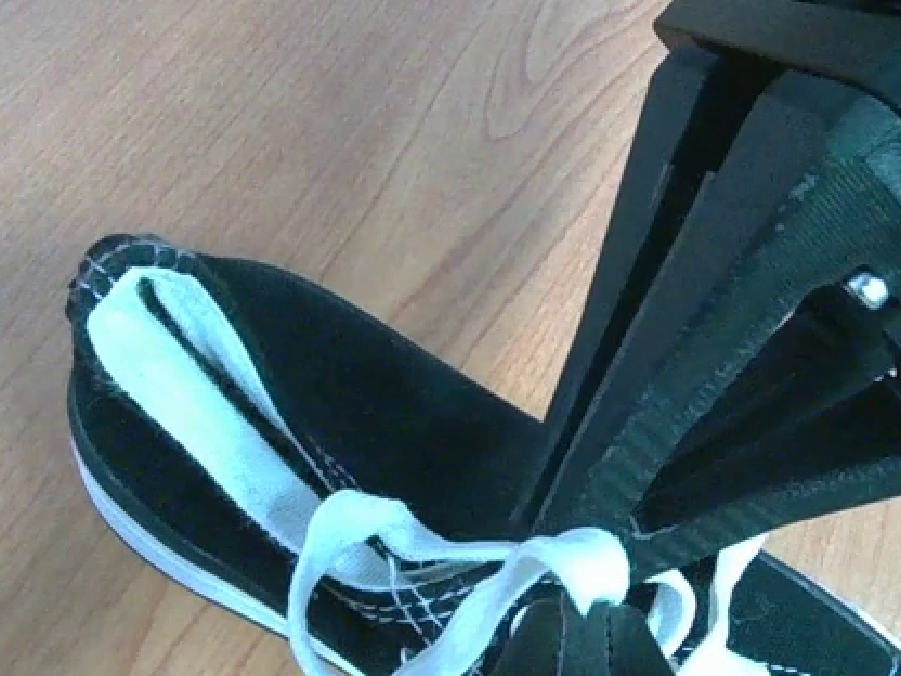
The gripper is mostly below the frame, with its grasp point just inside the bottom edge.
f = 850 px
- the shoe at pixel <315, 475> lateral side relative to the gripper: Left.
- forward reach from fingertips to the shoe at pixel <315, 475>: 5.9 cm.
